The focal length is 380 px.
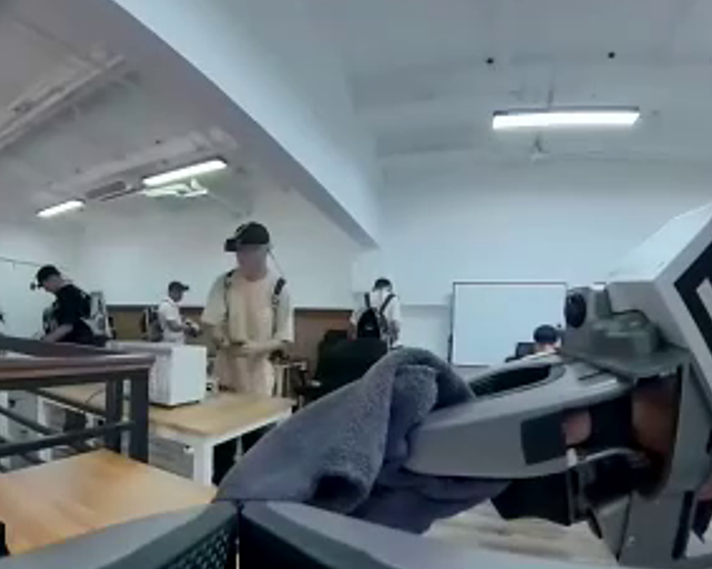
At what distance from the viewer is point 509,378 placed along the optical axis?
209mm

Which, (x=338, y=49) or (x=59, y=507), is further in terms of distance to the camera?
(x=338, y=49)

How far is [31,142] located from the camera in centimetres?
352.3

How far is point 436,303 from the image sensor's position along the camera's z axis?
4.483 m

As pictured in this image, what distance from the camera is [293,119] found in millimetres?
2278

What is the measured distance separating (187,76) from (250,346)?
1337 mm

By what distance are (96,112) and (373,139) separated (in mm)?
3130

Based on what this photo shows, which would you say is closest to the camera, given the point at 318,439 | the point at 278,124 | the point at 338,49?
the point at 318,439

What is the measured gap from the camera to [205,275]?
16.335ft

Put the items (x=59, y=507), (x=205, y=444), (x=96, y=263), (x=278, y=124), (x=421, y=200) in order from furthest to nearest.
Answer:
(x=96, y=263), (x=421, y=200), (x=278, y=124), (x=205, y=444), (x=59, y=507)

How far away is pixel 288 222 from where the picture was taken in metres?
5.116

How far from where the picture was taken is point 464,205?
4.580 metres

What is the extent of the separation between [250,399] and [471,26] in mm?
3161

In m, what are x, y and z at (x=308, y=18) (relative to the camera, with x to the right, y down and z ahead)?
(-0.239, -1.991, 2.591)

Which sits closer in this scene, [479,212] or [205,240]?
[479,212]

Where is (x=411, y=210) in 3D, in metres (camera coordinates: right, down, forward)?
(0.671, -0.878, 4.683)

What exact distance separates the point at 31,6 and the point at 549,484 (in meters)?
3.697

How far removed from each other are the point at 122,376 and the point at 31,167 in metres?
5.349

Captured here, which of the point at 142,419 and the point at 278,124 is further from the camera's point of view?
the point at 278,124

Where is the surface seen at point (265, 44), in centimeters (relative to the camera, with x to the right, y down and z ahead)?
(-43.8, -139.7, 198.6)

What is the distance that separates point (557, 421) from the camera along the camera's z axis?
0.471 feet

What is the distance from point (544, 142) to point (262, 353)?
3933 millimetres

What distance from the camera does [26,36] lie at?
7.139ft
